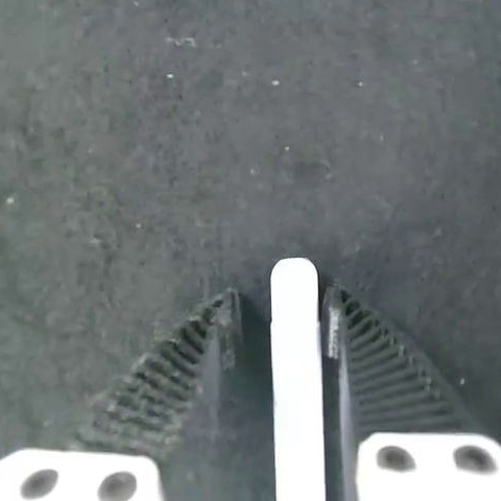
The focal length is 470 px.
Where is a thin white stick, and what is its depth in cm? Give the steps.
Location: (295, 365)
Endpoints: (273, 380), (322, 378)
Apparent span = sqrt((322 - 273)**2 + (380 - 378)**2) = 49 px
Real span ~ 1.2 cm
Distance from the camera = focal length * real span / apparent span = 470 * 1.2 / 49 = 11.5 cm
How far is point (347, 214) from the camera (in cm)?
11.9
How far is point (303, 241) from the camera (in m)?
0.119
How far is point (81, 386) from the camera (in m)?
0.122
